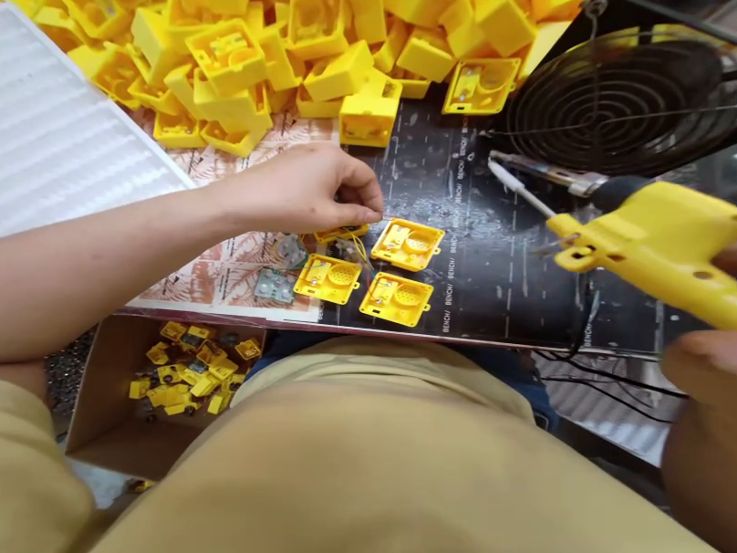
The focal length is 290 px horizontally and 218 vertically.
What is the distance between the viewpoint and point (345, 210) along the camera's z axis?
0.188 m

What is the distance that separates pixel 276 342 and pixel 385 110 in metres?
0.388

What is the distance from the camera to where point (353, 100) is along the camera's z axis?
0.767ft

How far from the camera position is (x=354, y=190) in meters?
0.209

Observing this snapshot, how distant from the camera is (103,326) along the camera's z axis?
0.423m

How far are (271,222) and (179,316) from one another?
0.561 feet

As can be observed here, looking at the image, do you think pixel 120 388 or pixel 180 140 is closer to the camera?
pixel 180 140

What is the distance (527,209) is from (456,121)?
0.123 metres

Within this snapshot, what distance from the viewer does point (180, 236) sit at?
127 mm

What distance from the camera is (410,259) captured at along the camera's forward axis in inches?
10.00

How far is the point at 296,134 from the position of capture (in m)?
0.272

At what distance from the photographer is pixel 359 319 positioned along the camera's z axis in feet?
0.815

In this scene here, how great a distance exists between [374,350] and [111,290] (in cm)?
26.4

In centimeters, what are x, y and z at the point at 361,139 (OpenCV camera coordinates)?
(-0.8, -16.2, 26.5)

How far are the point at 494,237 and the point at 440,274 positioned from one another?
2.38 inches

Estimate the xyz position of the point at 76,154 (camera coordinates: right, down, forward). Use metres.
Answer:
(-0.257, -0.145, 0.211)

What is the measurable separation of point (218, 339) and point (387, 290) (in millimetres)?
482

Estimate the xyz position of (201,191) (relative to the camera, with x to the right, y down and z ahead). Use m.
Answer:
(-0.085, -0.057, 0.134)

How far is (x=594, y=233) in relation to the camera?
0.148 m
